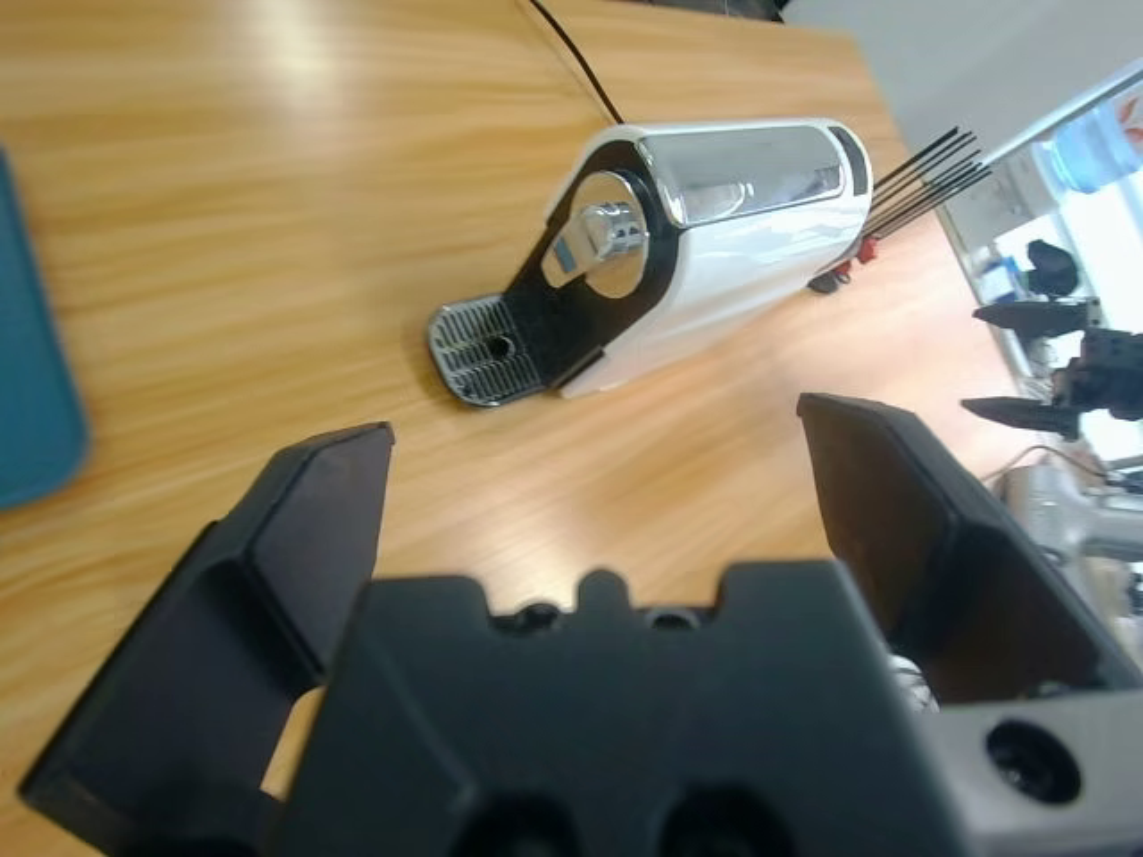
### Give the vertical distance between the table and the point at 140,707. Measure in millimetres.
307

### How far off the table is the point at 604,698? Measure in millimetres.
344

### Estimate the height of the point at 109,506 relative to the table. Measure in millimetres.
0

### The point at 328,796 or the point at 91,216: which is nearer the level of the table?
point at 91,216

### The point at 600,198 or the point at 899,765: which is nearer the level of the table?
point at 600,198

